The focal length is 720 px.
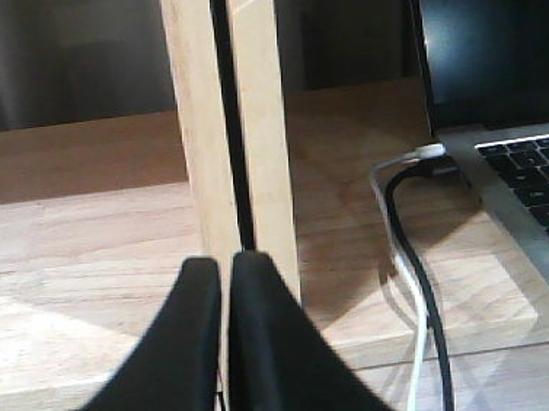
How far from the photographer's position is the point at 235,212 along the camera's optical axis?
0.31 meters

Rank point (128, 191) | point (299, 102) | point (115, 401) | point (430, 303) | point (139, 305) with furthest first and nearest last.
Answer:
point (299, 102) > point (128, 191) > point (139, 305) > point (430, 303) > point (115, 401)

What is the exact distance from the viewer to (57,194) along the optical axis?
495 millimetres

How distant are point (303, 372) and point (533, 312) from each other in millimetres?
304

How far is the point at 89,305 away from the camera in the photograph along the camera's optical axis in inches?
15.29

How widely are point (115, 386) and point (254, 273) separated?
0.03 meters

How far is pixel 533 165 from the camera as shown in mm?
449

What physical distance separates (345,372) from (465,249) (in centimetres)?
33.5

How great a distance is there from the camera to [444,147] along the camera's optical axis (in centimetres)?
47.5

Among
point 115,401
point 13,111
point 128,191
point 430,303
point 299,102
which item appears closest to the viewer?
point 115,401

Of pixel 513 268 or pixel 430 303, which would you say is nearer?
pixel 430 303

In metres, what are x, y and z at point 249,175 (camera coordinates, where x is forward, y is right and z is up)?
(0.301, -0.010, 0.012)

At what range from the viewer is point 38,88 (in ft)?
2.18

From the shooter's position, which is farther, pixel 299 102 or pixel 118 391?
pixel 299 102

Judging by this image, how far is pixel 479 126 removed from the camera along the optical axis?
49.4cm

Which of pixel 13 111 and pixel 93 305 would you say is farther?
pixel 13 111

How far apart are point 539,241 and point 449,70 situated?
0.15 meters

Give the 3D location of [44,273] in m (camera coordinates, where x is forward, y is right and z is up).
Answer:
(0.417, -0.133, -0.039)

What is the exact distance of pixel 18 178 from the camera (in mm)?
523

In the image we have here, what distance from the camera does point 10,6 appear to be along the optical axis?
2.047 feet

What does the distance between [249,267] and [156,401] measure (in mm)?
37

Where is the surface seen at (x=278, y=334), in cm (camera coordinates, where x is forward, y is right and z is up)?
(9.2, 0.0, -1.6)

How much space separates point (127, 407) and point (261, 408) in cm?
1.4
